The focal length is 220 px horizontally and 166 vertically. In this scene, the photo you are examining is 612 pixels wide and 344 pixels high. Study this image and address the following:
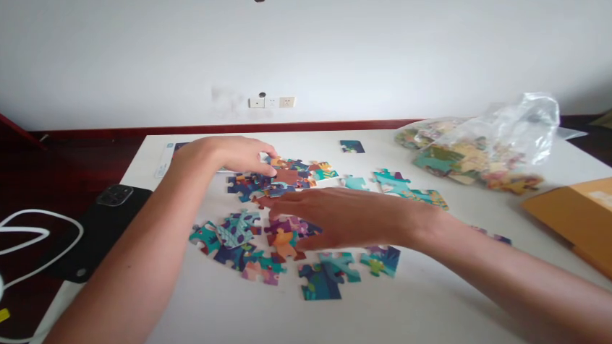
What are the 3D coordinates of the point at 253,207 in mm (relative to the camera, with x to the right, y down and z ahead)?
(-89, 77, 371)

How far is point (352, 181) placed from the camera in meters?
0.441

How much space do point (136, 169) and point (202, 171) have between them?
28.5 cm

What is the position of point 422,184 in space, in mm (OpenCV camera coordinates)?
(193, 25, 458)

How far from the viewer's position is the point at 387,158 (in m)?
0.495

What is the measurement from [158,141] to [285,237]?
0.379 metres

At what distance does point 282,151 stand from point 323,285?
292 mm

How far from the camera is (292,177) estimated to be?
0.414m

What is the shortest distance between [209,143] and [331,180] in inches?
10.29

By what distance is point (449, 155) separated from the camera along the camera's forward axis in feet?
1.511

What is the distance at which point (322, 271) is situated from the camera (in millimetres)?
325

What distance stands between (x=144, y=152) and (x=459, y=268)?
0.526 m

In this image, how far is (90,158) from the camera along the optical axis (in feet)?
3.934

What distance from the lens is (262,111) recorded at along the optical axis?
1308 millimetres

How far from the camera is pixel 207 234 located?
12.86 inches

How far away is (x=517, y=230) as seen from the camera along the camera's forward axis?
1.403 ft

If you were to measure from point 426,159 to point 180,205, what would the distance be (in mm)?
444

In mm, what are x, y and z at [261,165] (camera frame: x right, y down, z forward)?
(-62, -12, 302)
